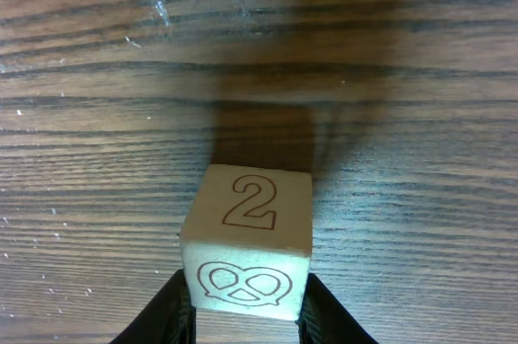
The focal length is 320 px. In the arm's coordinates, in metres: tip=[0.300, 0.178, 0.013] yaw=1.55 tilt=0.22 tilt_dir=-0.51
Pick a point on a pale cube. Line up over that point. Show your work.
Pale cube: pixel (250, 236)
Where the gripper would land: (255, 288)
Gap right in the picture: about -0.001 m
Gap up in the picture: about 0.029 m
Picture right, in the arm's axes = (cos(yaw), sin(yaw)) = (cos(1.55), sin(1.55)) = (0.021, 1.000)
Picture up, in the arm's axes = (-sin(yaw), cos(yaw)) = (-1.000, 0.021)
Move = gap right * picture right + gap up * picture up = -0.001 * (0.021, 1.000) + 0.029 * (-1.000, 0.021) = (-0.029, 0.000) m
Goal = tip + move = (0.300, 0.178) + (-0.029, 0.000) = (0.271, 0.178) m
Distance to move = sqrt((-0.029)^2 + 0.000^2) = 0.029 m
Lined up to begin with (within 0.02 m)? 0.029 >= 0.02, so no
